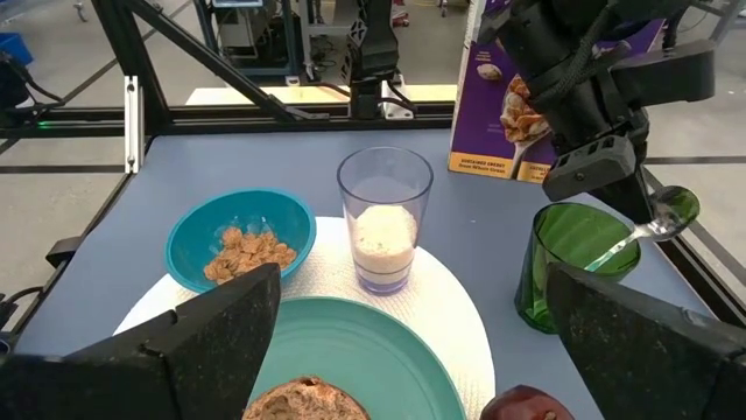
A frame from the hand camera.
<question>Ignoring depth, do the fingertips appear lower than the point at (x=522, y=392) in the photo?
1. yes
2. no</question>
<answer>2</answer>
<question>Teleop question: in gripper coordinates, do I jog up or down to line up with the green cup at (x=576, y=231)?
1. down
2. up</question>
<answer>1</answer>
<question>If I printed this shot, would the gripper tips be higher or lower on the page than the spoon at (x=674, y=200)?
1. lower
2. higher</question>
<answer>1</answer>
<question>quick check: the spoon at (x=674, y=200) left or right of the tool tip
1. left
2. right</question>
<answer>2</answer>
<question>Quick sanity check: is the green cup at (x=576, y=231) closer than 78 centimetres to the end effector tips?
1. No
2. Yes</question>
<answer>2</answer>
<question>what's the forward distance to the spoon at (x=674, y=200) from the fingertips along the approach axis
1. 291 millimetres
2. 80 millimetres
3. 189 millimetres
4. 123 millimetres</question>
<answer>3</answer>
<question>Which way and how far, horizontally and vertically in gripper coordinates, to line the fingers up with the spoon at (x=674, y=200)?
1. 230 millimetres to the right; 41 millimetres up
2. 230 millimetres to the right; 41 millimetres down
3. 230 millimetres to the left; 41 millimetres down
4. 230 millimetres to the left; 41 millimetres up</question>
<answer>2</answer>
